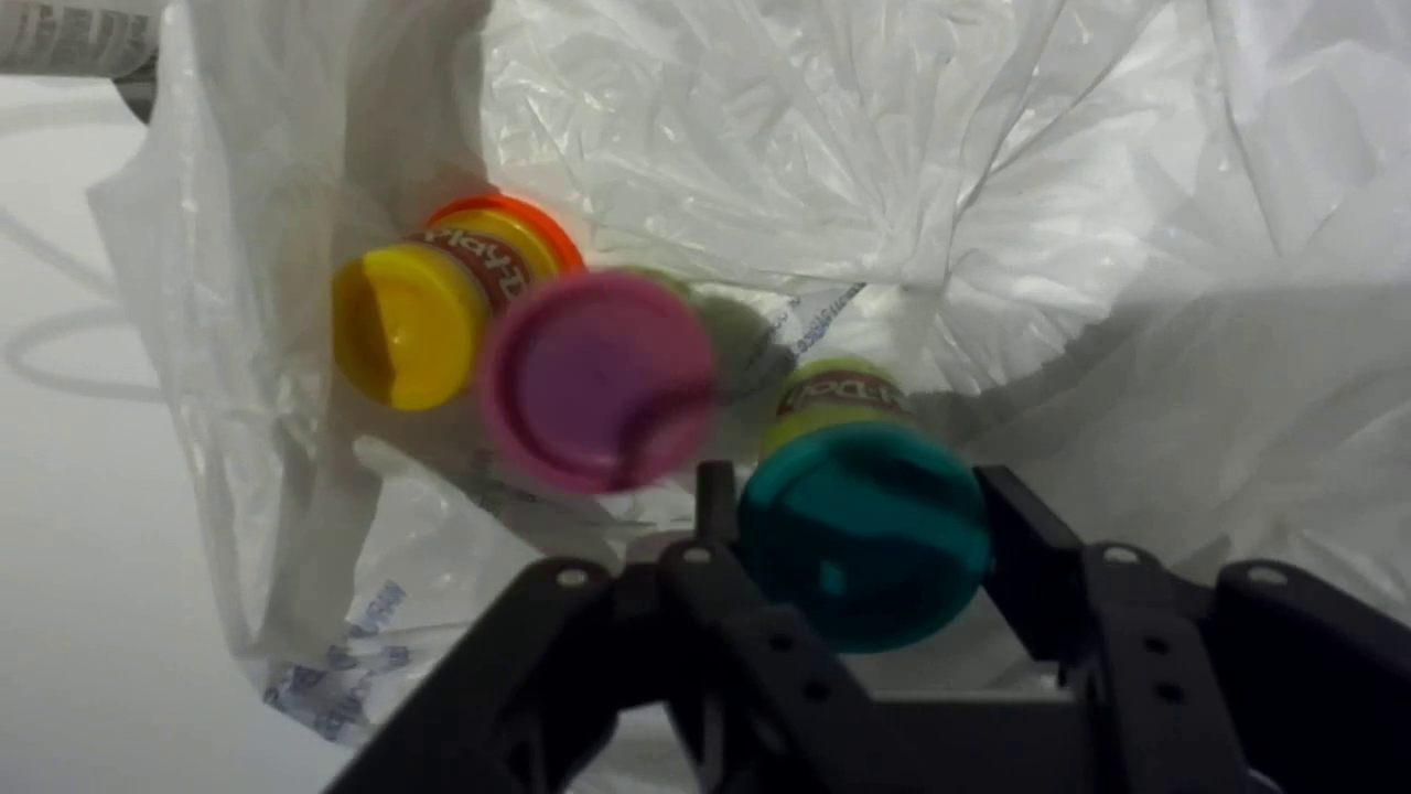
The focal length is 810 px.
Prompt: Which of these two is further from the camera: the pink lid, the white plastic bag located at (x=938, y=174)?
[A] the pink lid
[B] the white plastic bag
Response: B

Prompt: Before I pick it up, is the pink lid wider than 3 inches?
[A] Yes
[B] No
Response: B

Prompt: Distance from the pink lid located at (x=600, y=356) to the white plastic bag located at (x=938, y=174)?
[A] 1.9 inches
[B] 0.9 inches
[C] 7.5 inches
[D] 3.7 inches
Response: D

